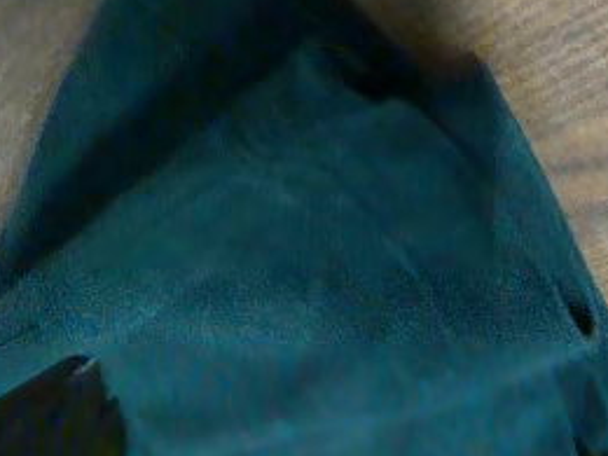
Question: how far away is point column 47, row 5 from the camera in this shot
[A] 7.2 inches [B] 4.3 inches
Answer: A

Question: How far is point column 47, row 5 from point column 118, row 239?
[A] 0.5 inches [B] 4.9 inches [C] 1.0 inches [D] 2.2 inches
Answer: D

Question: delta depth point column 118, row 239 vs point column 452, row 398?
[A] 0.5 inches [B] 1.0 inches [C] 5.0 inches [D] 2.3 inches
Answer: B

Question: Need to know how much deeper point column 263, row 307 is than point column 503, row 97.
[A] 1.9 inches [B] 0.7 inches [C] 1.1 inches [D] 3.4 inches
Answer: C

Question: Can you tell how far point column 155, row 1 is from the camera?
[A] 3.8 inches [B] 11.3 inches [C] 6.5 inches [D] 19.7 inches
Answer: C

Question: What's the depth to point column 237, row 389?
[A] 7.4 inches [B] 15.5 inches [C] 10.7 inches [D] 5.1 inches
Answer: A

